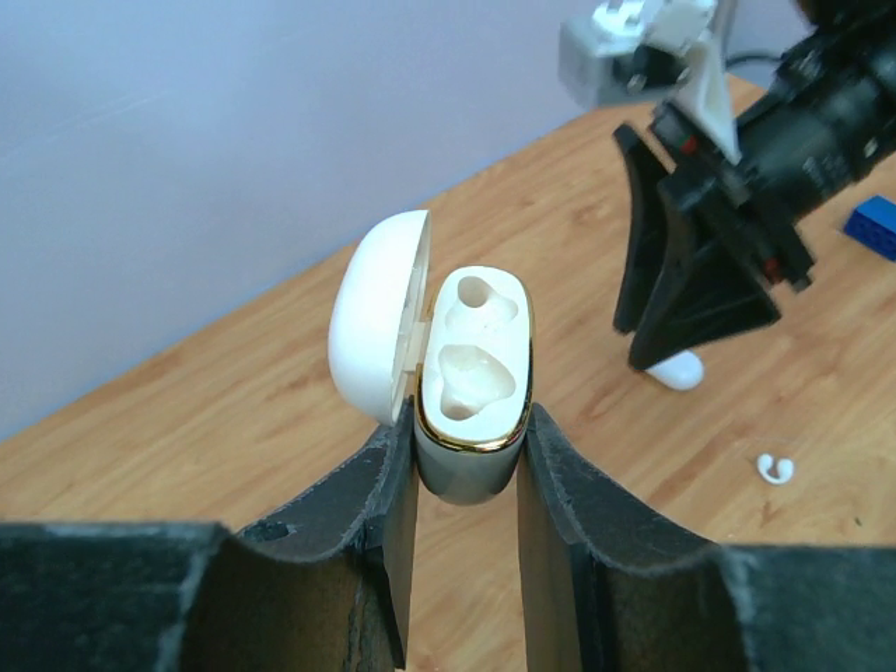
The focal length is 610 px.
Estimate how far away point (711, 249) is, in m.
0.27
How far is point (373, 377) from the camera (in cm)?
10.3
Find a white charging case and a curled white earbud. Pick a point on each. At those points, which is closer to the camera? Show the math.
White charging case: at (455, 350), depth: about 12.2 cm
Curled white earbud: at (786, 468), depth: about 48.6 cm
Comparison: 12.2 < 48.6
Closer: white charging case
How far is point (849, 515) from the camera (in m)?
0.47
